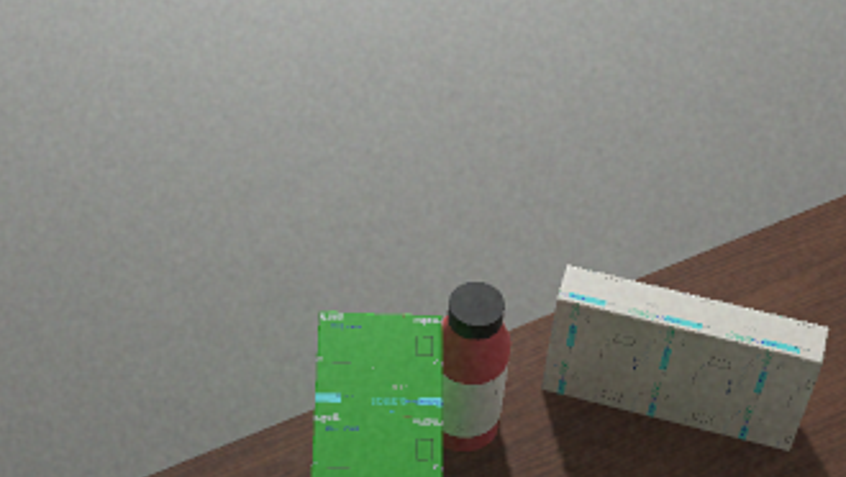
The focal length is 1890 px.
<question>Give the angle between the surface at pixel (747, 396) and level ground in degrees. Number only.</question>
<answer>90</answer>
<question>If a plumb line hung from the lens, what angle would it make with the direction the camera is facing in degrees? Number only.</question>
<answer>40</answer>
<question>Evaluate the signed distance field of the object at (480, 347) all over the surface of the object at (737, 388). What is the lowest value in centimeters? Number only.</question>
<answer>3</answer>
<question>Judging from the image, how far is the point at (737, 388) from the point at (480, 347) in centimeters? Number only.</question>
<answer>15</answer>
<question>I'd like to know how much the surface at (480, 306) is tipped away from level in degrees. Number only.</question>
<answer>0</answer>
